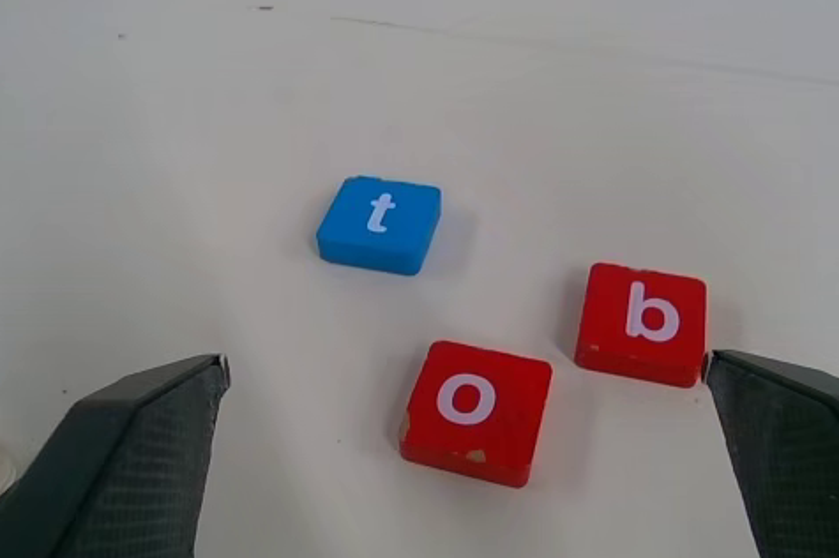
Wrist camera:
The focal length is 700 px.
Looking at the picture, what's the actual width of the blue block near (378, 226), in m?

0.031 m

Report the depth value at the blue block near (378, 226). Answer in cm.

20.1 cm

